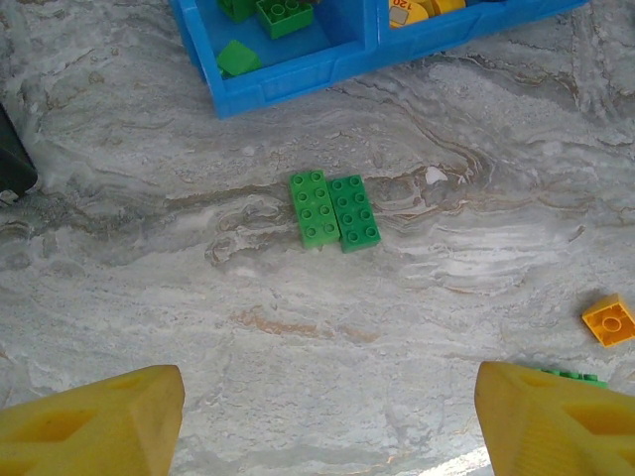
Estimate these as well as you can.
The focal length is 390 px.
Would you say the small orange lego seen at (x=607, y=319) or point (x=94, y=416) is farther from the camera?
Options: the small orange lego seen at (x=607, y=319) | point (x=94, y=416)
the small orange lego seen at (x=607, y=319)
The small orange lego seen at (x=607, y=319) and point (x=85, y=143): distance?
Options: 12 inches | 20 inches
20 inches
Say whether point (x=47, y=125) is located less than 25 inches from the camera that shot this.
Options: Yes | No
Yes
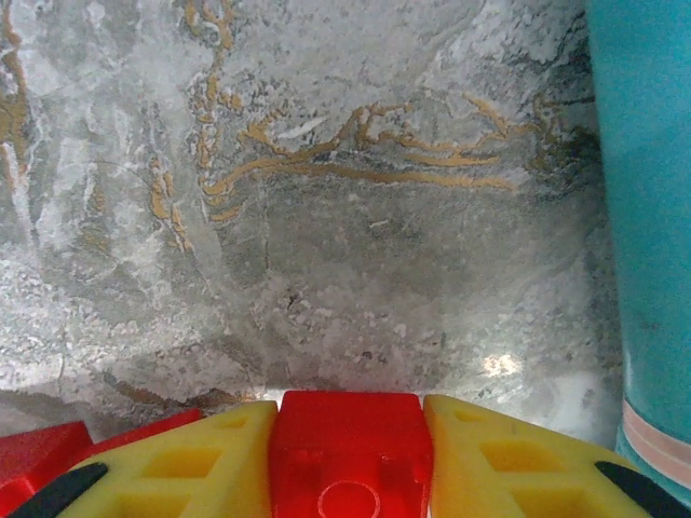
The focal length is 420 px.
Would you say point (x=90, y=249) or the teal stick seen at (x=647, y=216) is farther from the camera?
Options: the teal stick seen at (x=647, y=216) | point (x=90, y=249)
point (x=90, y=249)
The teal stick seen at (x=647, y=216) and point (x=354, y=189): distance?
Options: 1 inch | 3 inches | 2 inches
2 inches
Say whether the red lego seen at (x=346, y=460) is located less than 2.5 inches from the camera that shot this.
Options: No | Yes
No
